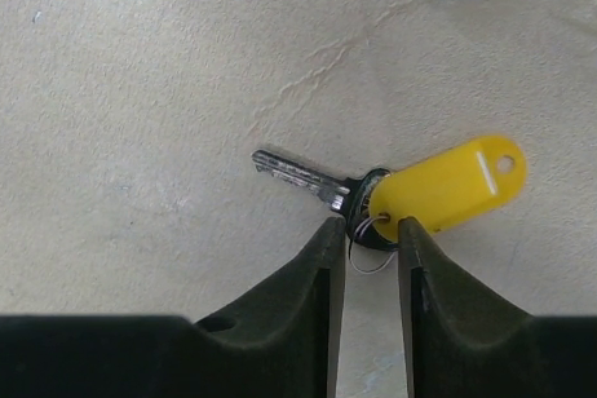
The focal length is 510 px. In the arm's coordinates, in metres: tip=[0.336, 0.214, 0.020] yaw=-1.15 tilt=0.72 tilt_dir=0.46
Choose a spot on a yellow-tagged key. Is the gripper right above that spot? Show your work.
Yellow-tagged key: at (433, 189)
Spot straight below the gripper: (371, 222)
Error right in the picture ≈ 0.019 m
Error up in the picture ≈ 0.010 m
Picture right, in the arm's axes = (cos(yaw), sin(yaw)) = (cos(-1.15), sin(-1.15)) = (0.408, -0.913)
Picture up, in the arm's axes = (-sin(yaw), cos(yaw)) = (0.913, 0.408)
Move = error right × picture right + error up × picture up = 0.019 × (0.408, -0.913) + 0.010 × (0.913, 0.408) = (0.017, -0.013) m
Target = tip + move = (0.336, 0.214) + (0.017, -0.013) = (0.353, 0.201) m
Distance to move = √(0.017² + (-0.013)²) = 0.021 m
Lined up (within 0.02 m)? 0.021 ≥ 0.02, so no
